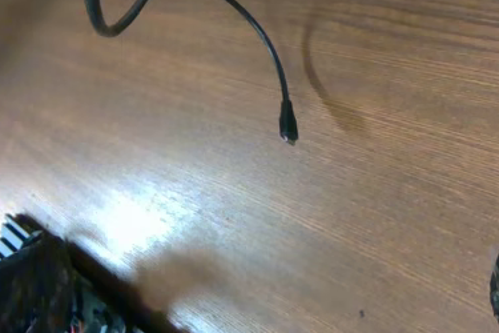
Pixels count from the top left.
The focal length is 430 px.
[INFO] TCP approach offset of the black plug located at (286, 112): 11.1 inches
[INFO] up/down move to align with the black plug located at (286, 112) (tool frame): 3.9 inches down
